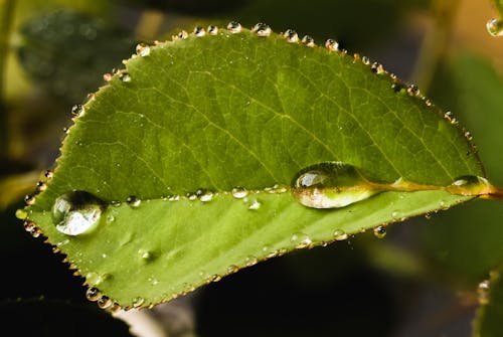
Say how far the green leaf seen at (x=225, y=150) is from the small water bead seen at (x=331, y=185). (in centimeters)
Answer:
0.9 centimeters.
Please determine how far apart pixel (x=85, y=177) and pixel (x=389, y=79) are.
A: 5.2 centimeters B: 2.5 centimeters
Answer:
B: 2.5 centimeters
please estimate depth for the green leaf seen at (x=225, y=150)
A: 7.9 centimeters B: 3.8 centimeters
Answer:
A: 7.9 centimeters
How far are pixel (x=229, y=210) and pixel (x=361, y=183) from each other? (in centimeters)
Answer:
1.1 centimeters.
